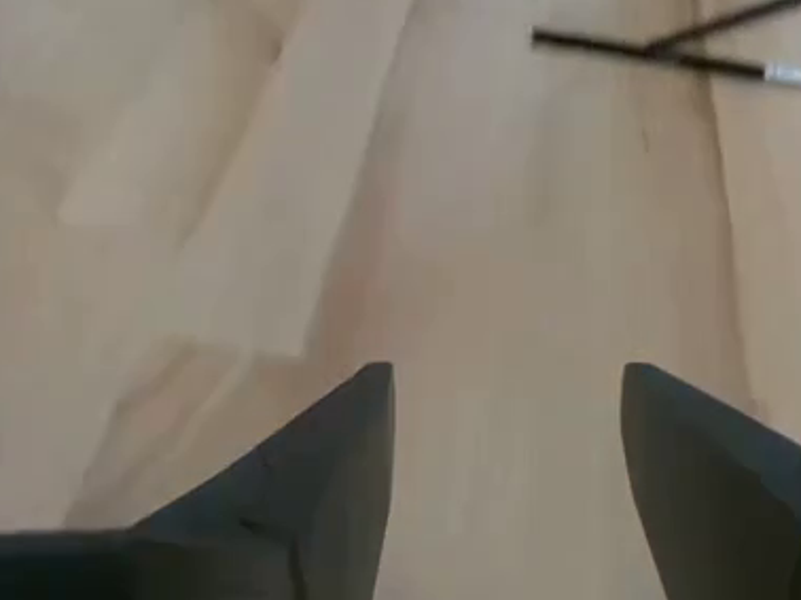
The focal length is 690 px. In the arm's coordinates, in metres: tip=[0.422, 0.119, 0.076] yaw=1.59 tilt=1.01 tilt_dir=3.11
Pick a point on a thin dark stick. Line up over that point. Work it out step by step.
Thin dark stick: pixel (768, 73)
Where the gripper would land: (458, 551)
Gap right in the image: about 0.142 m
Gap up in the image: about 0.212 m
Image right, in the arm's axes = (cos(yaw), sin(yaw)) = (cos(1.59), sin(1.59)) = (-0.019, 1.000)
Image up, in the arm's axes = (-sin(yaw), cos(yaw)) = (-1.000, -0.019)
Move = gap right * image right + gap up * image up = 0.142 * (-0.019, 1.000) + 0.212 * (-1.000, -0.019) = (-0.215, 0.138) m
Goal = tip + move = (0.422, 0.119) + (-0.215, 0.138) = (0.207, 0.257) m
Length of the move = sqrt((-0.215)^2 + 0.138^2) = 0.255 m
Lined up to begin with (within 0.02 m)? 0.255 >= 0.02, so no
